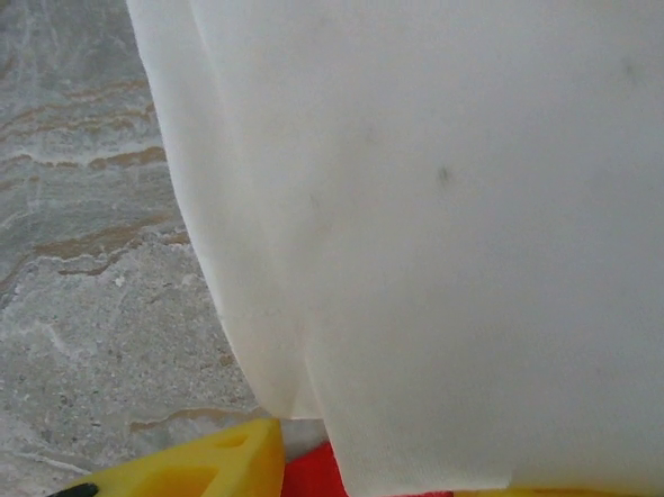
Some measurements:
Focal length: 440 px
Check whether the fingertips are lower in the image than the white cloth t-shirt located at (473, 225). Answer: yes
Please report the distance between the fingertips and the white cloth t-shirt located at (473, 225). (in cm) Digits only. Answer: 5.2
